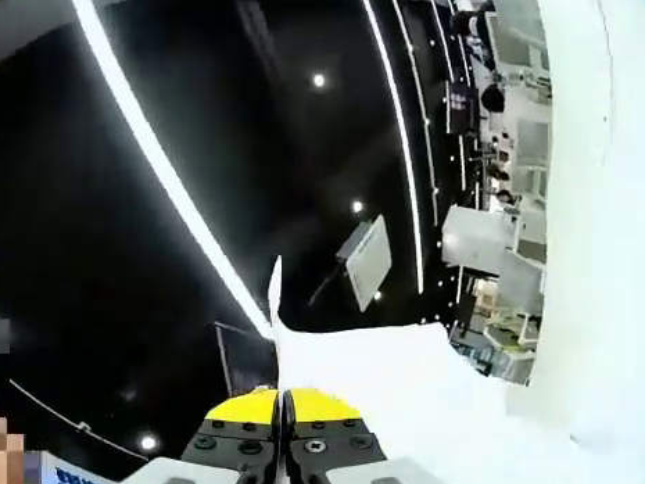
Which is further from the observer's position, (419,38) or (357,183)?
(419,38)

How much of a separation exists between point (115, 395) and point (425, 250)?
567.0 centimetres

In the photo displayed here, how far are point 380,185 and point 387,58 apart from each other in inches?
74.87

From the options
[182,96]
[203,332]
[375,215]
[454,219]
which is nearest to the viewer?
[182,96]

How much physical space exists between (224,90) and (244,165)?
67.9 cm

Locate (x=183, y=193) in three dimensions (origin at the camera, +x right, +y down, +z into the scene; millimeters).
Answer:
(-847, -312, 1647)

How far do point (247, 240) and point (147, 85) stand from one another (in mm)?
1579

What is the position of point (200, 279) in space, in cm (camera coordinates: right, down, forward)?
(-97.3, 29.7, 218.4)

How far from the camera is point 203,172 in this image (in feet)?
6.85

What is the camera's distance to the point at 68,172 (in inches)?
49.23

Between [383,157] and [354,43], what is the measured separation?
1655mm

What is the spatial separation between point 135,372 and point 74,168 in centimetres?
162.5

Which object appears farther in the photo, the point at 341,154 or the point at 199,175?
the point at 341,154

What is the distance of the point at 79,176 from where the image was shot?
1.32m

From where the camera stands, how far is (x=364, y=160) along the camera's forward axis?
3.66m

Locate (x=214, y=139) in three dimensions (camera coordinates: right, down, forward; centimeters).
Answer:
(-82.8, -82.5, 209.5)

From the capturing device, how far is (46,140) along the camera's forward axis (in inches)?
42.37

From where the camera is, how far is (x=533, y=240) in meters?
2.83

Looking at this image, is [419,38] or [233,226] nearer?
[233,226]

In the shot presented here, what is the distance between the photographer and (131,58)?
1412 mm

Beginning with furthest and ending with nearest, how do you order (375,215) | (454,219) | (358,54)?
(454,219)
(375,215)
(358,54)

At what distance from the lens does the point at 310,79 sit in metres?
2.73

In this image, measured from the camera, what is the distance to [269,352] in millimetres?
783
